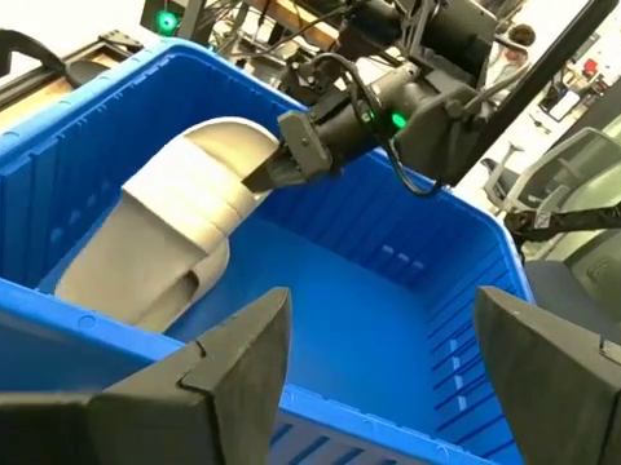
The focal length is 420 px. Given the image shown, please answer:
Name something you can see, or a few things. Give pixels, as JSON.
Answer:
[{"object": "held slide", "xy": [176, 221]}]

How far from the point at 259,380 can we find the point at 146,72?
19.85 inches

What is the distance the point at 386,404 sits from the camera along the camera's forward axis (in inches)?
20.78

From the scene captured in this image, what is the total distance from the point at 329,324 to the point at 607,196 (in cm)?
247.6

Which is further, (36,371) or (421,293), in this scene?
(421,293)

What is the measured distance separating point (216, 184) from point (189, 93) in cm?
27.7

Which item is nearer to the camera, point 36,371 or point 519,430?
point 519,430

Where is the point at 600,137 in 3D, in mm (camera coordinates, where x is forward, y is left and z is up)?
(2245, -1675, 550)

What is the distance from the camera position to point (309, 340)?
54.9cm

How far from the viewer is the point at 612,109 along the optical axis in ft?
8.355

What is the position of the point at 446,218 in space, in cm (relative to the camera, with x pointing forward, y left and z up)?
(64.6, -21.7, 2.1)

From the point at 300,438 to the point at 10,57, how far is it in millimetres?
726

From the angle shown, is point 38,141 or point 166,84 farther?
point 166,84

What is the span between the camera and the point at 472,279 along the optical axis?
62.7 cm

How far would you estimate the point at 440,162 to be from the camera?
13.86 inches

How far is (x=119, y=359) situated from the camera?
0.255 m

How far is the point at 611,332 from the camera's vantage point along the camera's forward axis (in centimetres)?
174.4

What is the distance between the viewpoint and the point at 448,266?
683 millimetres
